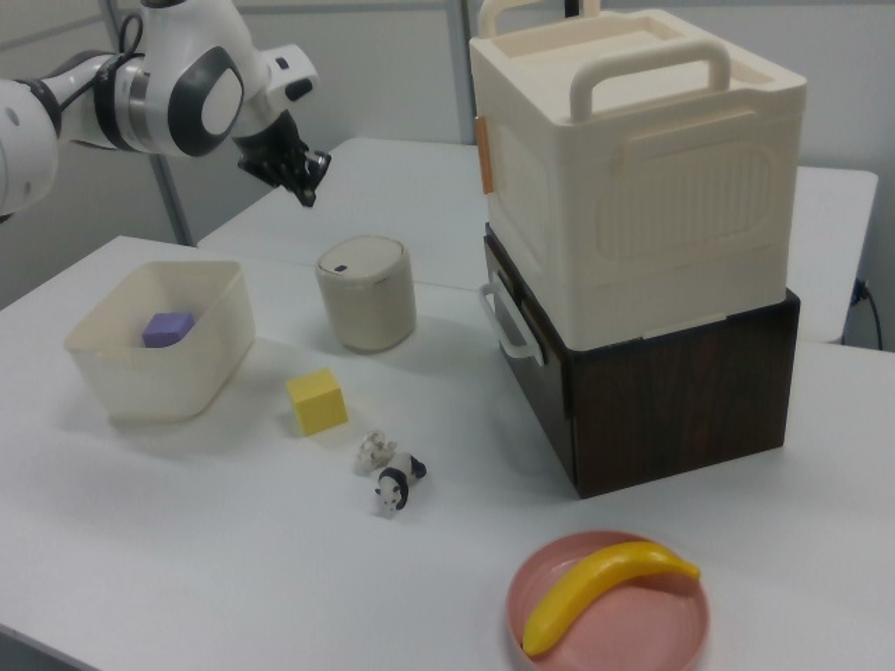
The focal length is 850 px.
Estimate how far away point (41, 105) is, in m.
0.674
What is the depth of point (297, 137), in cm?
102.8
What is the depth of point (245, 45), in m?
0.894
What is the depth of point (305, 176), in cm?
109.9
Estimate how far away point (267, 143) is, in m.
0.995
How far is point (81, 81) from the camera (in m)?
0.850
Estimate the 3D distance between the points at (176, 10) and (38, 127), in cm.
23.0
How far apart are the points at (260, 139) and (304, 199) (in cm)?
15.2
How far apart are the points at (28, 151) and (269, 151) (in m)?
0.380
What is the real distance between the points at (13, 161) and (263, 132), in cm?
37.9
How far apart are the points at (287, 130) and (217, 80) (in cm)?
16.9
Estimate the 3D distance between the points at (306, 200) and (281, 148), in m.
0.126
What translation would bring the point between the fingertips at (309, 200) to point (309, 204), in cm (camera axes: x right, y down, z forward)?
0.2, 0.7, -1.1
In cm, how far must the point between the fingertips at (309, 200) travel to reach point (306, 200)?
1.9
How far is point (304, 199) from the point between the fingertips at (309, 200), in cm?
2.2
